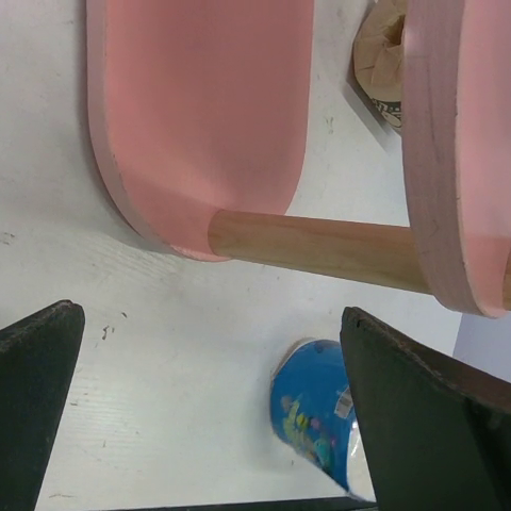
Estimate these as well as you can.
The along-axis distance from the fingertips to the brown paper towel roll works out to 34.5 centimetres.
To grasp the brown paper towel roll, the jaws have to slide right.
